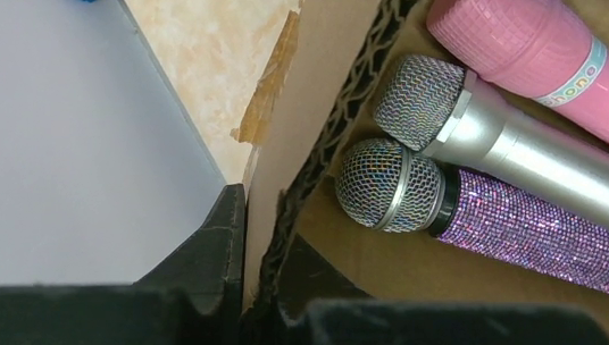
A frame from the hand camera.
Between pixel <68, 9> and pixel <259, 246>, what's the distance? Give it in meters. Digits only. 0.56
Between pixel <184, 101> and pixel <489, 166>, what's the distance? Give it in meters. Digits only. 0.36
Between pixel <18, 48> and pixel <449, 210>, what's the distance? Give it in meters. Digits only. 0.46
